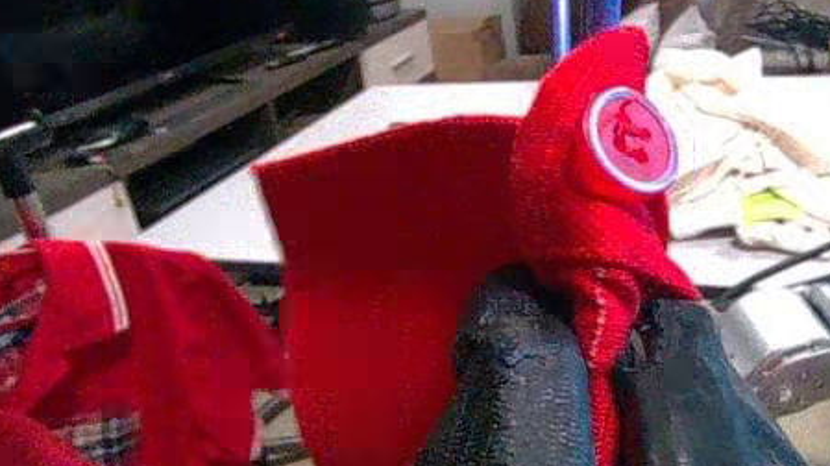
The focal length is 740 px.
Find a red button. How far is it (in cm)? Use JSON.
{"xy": [629, 134], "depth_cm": 7.9}
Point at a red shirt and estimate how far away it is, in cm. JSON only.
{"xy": [143, 361], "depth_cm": 66.2}
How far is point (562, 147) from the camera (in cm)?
7.8
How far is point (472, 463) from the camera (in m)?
0.060
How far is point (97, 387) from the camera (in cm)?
64.6
